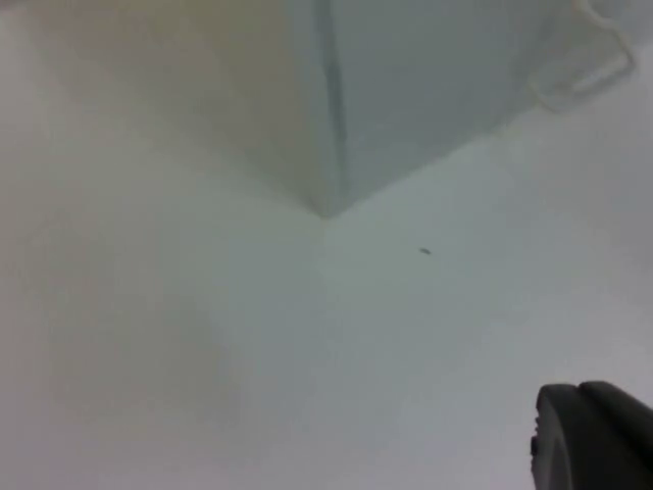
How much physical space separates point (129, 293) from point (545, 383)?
0.27 metres

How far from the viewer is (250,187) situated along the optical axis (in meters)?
0.43

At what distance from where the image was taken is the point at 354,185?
0.39 m

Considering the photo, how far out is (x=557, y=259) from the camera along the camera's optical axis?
41.0 centimetres

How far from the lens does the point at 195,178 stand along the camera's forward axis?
0.43 metres

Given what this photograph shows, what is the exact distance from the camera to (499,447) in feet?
1.25

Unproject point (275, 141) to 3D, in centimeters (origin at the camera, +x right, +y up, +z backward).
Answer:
(-3.8, 8.0, -43.5)

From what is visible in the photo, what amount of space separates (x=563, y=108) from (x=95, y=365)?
0.36m

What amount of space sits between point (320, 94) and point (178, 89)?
0.21 metres

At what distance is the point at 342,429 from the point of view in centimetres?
38.7

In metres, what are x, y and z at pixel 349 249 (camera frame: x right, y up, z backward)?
(0.013, 0.004, -0.416)

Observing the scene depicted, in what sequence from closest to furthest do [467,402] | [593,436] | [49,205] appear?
[593,436] < [467,402] < [49,205]

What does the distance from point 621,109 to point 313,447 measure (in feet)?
1.00

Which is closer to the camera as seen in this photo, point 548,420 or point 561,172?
point 548,420

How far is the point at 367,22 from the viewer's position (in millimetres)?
237

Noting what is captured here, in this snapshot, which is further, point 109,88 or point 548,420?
point 109,88

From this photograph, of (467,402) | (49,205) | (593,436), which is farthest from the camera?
(49,205)

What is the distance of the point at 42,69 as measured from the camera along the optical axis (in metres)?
0.46

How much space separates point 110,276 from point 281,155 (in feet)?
0.46

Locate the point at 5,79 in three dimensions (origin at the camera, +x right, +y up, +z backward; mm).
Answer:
(-235, 128, -456)

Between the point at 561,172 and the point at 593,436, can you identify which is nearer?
the point at 593,436

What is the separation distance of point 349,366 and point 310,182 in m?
0.12

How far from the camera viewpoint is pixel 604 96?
436mm
